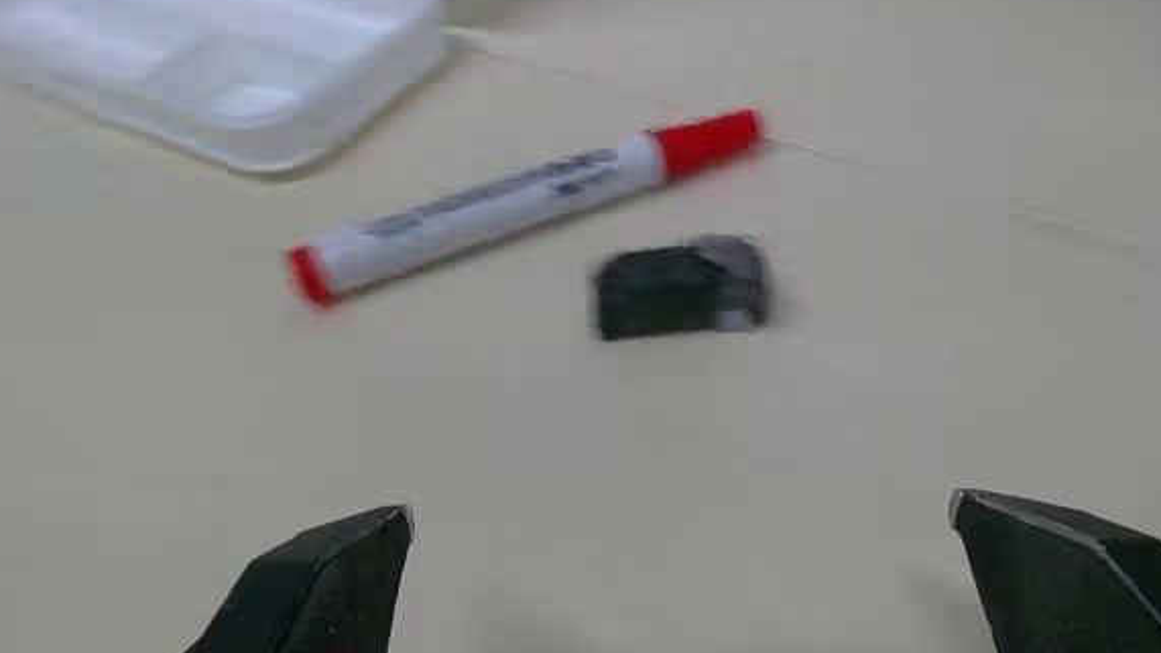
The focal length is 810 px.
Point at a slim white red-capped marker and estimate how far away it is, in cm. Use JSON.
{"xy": [354, 257], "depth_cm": 19.3}
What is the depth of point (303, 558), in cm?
7.6
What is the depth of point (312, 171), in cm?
23.4
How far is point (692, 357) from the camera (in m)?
0.182
